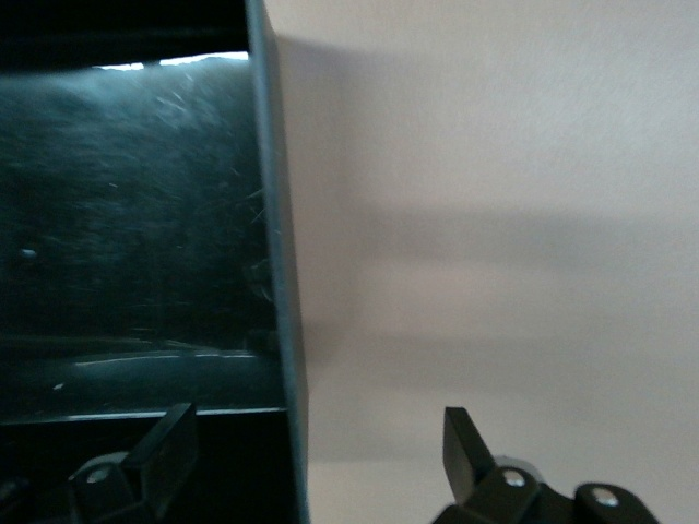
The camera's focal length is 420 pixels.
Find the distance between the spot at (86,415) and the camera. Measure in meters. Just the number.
0.260
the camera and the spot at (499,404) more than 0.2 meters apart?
Yes
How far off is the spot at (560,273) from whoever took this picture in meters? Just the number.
0.249
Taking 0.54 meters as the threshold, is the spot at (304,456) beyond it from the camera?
No
